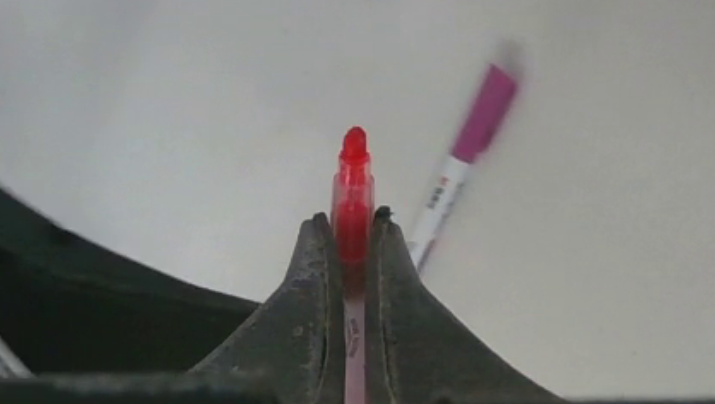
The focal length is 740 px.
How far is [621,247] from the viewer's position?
11.16 inches

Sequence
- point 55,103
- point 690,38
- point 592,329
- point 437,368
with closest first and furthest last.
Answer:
point 437,368 < point 690,38 < point 592,329 < point 55,103

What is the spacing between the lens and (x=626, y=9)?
28.1 cm

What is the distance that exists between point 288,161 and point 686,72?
185mm

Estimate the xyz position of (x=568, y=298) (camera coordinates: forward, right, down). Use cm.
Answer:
(29.4, 8.4, 3.8)

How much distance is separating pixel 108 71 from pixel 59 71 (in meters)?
0.045

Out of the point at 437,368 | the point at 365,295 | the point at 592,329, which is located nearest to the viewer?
the point at 437,368

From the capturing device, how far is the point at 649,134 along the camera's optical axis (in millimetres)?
278

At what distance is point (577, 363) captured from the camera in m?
0.293

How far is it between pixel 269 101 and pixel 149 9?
10.3cm

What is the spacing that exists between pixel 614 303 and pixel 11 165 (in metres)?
0.380

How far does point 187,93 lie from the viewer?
39.8cm

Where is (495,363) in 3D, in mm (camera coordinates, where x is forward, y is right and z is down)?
(80, 15, 17)

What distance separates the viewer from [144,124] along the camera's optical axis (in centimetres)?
41.4

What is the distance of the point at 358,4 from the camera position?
343 millimetres

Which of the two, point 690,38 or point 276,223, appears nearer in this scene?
point 690,38

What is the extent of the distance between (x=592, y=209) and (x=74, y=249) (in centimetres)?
19.2

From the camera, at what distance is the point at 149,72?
16.21 inches

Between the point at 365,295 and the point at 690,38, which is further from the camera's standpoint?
the point at 690,38

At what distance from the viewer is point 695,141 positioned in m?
0.269

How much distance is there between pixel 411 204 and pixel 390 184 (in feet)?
0.045

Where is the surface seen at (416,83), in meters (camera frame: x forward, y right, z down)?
(0.328, 0.026, -0.053)
